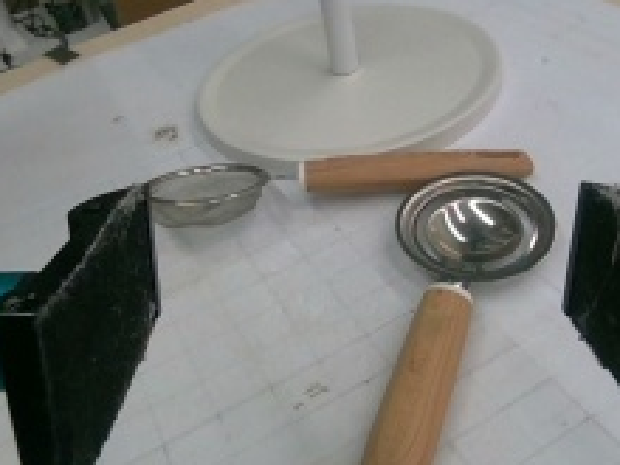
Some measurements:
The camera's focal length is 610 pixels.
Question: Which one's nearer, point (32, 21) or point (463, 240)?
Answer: point (463, 240)

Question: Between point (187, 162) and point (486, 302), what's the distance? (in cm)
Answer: 21.1 cm

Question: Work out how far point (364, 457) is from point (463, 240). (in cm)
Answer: 11.3 cm

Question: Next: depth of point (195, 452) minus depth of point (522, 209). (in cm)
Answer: -4.8 cm

